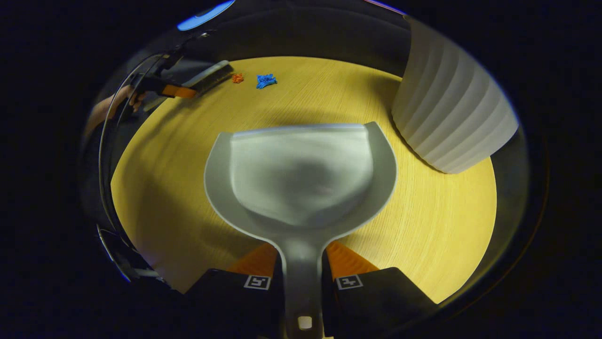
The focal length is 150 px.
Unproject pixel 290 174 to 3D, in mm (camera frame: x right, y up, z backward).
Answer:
(-12, -1, -163)

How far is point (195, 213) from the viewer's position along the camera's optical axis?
5.93 inches

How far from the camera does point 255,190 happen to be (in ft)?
0.521

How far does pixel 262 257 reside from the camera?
94mm

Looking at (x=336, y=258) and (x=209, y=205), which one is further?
(x=209, y=205)

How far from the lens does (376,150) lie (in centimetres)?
15.2

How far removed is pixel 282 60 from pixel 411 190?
0.458 metres

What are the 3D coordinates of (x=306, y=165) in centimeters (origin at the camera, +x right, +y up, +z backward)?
(0.5, 0.9, -16.5)

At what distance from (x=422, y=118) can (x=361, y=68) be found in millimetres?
280

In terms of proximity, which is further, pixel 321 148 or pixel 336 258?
pixel 321 148

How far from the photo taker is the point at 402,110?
0.488 ft

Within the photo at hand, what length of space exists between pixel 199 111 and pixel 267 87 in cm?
15.2

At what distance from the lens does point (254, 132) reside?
6.87 inches

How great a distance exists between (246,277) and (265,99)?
0.888 feet

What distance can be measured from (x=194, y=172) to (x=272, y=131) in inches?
5.10

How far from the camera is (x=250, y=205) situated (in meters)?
0.152

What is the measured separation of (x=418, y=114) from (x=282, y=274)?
0.211m

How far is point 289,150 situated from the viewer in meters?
0.173

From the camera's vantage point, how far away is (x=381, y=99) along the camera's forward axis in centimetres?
21.4

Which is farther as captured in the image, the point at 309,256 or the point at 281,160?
the point at 281,160

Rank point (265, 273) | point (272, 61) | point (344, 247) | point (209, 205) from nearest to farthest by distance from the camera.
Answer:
point (265, 273) → point (344, 247) → point (209, 205) → point (272, 61)

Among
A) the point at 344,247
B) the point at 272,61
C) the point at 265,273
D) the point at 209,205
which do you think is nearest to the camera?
the point at 265,273

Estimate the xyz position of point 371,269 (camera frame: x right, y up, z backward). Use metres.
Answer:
(0.045, -0.071, -0.071)
